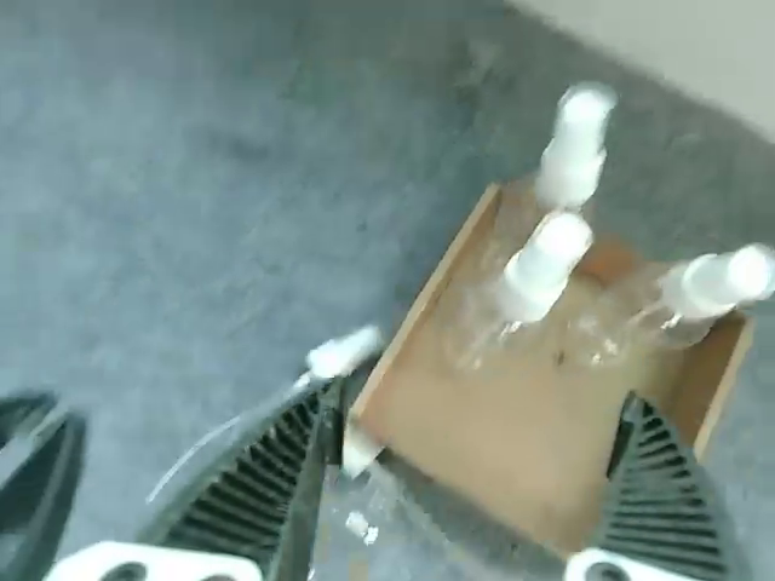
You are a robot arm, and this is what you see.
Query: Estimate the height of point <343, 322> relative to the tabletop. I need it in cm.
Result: It's 0.0 centimeters up.
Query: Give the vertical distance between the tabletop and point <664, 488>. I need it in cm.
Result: It's 21.1 centimeters up.
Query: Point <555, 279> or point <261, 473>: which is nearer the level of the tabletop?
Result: It's point <555, 279>.
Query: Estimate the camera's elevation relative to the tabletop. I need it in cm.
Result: The camera is at 30.6 centimeters.
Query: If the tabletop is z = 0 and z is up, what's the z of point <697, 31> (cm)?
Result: Its height is 4.0 centimeters.
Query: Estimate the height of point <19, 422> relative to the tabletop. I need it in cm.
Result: Its height is 13.9 centimeters.
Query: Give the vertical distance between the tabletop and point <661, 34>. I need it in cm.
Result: Its height is 2.7 centimeters.
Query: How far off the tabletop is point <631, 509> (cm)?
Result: It's 21.3 centimeters up.
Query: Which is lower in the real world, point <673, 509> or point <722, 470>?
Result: It's point <722, 470>.
